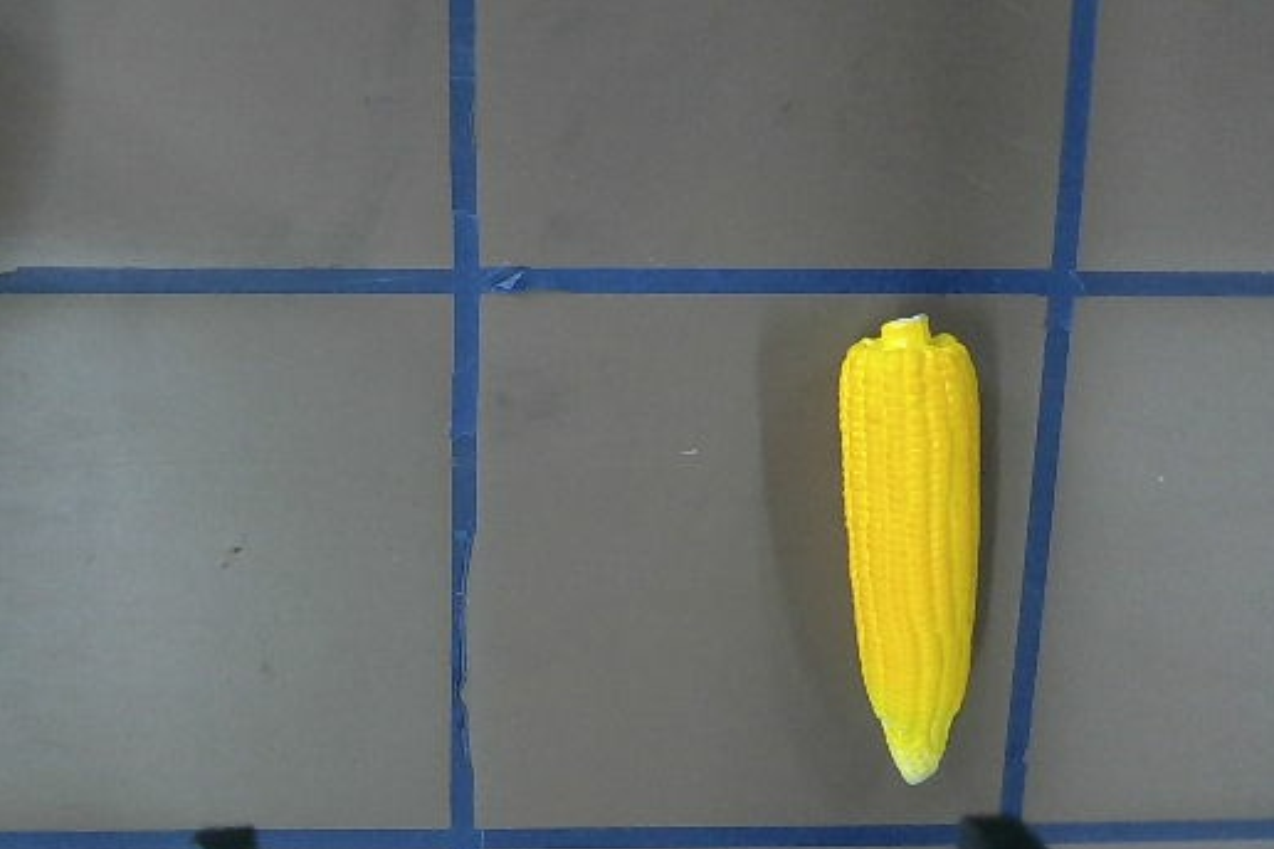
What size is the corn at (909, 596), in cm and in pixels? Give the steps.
Real size ≈ 18.7 cm
Opposite edges: (909, 319), (909, 783)
Size in pixels = 783 − 319 = 464 px
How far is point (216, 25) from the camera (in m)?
0.42
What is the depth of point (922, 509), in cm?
42.1
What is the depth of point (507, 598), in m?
0.47
